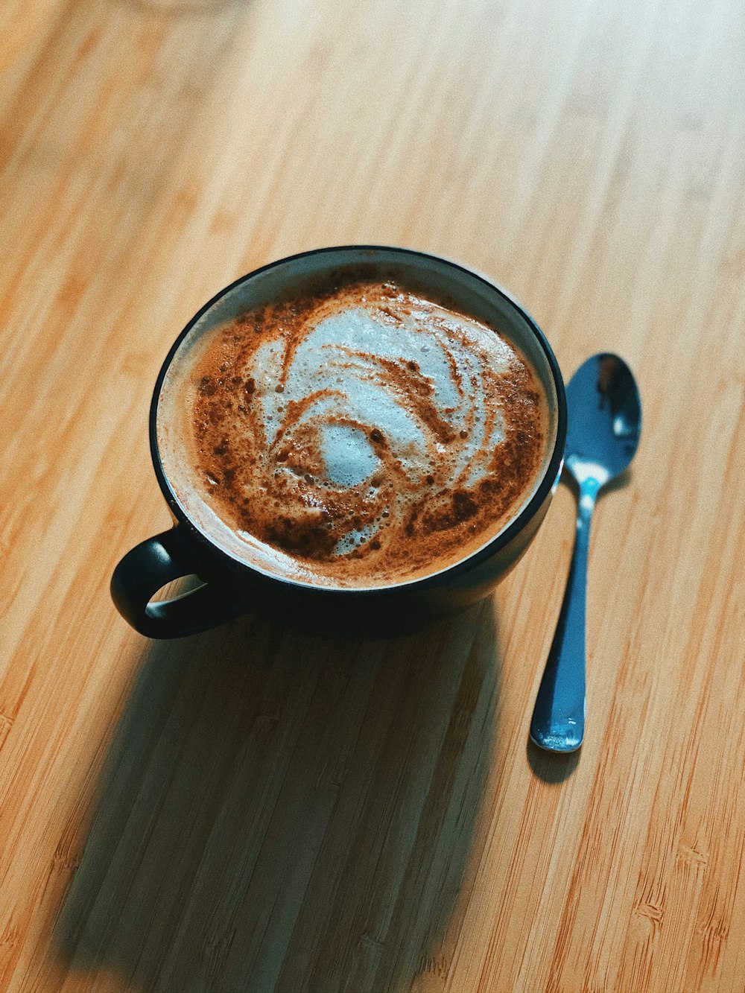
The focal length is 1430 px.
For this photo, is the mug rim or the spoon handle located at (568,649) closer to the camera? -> the mug rim
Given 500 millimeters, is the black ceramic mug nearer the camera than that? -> yes
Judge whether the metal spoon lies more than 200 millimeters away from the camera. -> yes
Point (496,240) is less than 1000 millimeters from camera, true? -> yes
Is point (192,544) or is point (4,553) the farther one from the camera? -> point (4,553)
